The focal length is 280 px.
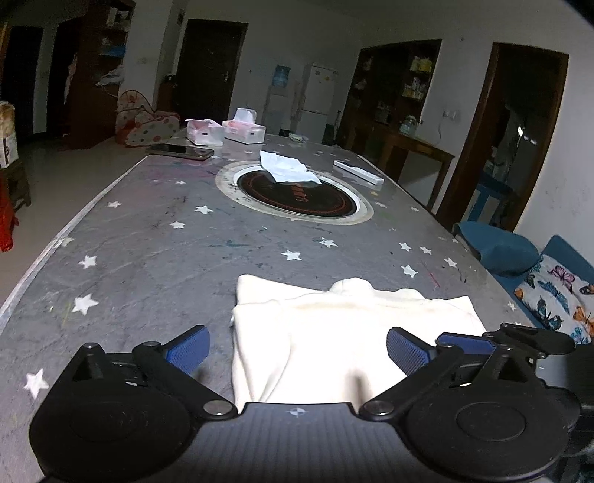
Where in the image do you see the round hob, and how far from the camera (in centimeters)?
[295, 193], 51.2 centimeters

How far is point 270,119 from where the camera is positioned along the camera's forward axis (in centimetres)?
425.1

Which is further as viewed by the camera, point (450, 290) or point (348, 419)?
point (450, 290)

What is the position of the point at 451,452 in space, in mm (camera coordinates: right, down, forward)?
(31, 39, 40)

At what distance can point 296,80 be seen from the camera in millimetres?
3928

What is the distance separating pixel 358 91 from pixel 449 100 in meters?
2.31

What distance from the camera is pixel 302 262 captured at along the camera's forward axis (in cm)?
31.8

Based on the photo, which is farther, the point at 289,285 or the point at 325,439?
the point at 289,285

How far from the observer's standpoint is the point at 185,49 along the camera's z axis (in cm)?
322.4

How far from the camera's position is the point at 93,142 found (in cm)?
258.4

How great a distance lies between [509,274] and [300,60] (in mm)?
4434

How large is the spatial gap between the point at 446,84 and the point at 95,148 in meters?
4.05

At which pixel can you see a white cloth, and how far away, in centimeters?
(286, 169), 60.4 centimeters

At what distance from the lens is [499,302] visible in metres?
0.35

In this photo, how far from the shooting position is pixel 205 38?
10.563 ft

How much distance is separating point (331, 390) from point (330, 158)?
2.620 feet

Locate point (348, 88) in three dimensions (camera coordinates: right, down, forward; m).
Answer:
(0.879, -3.041, 4.126)

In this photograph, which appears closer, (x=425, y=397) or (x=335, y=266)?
(x=425, y=397)

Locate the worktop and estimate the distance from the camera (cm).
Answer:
(149,260), 25.4 cm

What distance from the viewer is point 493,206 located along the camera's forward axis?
105.86 inches
